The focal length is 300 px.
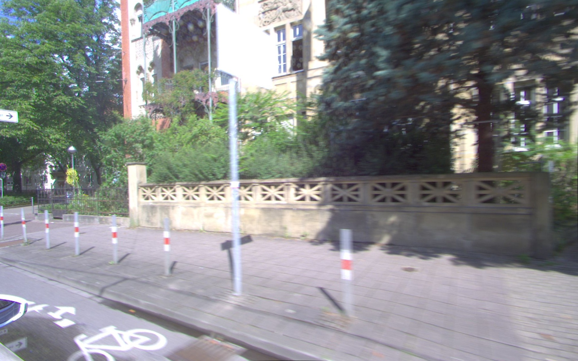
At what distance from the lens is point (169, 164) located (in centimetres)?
894

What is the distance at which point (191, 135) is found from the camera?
13126 millimetres

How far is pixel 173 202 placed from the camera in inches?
351

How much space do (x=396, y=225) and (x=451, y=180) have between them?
1301 millimetres

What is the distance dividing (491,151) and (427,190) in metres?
1.41

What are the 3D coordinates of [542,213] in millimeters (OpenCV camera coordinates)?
(4149, 438, 4834)

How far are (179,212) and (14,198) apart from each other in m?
26.0

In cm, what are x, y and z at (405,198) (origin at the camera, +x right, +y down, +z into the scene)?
(259, 26, 657)

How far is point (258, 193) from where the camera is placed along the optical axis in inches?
295

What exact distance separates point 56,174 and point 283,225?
63776mm

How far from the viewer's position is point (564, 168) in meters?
7.97

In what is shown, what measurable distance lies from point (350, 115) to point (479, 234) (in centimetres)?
319

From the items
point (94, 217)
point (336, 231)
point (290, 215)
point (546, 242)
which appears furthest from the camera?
point (94, 217)

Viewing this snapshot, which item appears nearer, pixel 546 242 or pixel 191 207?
pixel 546 242

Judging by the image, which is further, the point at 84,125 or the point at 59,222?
the point at 84,125

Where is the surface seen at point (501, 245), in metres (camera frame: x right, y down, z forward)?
(3.68, 1.01, 5.14)

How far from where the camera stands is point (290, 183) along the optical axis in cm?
703

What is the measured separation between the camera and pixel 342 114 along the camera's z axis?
6025 millimetres

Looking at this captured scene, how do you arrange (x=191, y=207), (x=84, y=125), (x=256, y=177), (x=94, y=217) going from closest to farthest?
(x=256, y=177)
(x=191, y=207)
(x=94, y=217)
(x=84, y=125)

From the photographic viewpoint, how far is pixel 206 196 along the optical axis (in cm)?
838

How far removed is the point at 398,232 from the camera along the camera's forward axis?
592cm

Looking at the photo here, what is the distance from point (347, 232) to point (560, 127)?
5.75 metres

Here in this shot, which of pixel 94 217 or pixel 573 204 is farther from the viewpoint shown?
pixel 94 217
